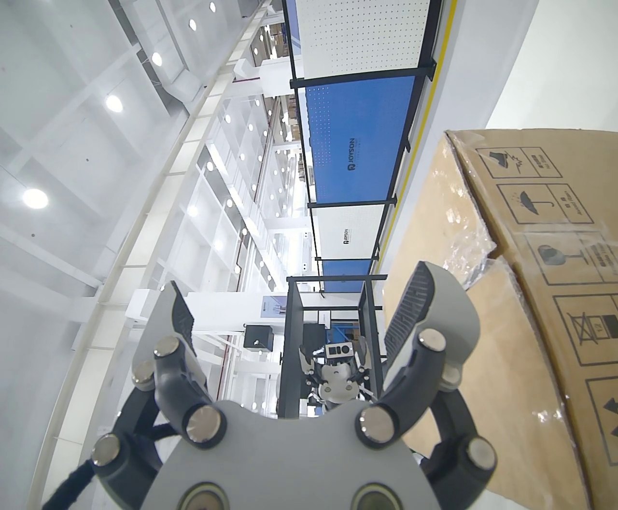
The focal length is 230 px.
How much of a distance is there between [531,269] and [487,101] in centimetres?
165.6

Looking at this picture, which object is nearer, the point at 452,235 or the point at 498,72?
the point at 452,235

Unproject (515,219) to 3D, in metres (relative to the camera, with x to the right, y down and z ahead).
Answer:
(0.129, -0.026, 0.131)

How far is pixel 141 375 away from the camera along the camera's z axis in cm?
8.0

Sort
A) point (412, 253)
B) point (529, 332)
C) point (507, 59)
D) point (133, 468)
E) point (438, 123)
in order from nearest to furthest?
point (133, 468), point (529, 332), point (412, 253), point (507, 59), point (438, 123)

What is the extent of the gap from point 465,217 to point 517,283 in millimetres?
54

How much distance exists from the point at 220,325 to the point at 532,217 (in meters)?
3.521

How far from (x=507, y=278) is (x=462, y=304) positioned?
72 mm

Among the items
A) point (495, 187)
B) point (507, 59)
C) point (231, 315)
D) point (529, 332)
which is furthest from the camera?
point (231, 315)

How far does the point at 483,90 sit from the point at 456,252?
1.672m

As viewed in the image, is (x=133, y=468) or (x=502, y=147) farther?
(x=502, y=147)

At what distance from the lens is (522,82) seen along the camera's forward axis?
0.257m

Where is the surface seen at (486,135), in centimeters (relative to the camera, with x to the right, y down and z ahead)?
(14.8, -10.1, 17.0)

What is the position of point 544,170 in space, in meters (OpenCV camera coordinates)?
(0.170, -0.065, 0.146)

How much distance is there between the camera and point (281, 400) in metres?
0.817

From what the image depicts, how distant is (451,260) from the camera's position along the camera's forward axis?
6.89 inches

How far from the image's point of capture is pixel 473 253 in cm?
14.7

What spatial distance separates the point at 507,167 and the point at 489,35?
168.9 cm

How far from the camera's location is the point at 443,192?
0.183 meters

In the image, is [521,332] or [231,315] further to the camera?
[231,315]

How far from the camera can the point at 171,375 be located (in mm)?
76

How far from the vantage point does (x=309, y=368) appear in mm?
417

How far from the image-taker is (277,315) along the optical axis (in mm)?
3237
